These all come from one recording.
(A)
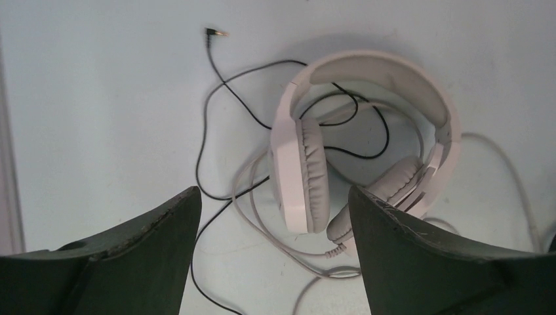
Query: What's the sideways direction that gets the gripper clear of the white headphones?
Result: Left.
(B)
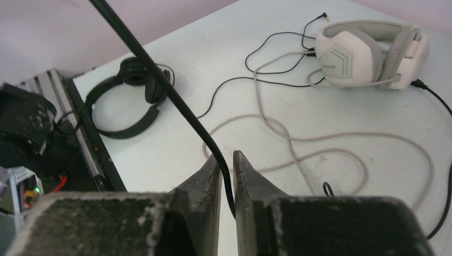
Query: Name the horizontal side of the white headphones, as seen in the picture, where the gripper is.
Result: Left.
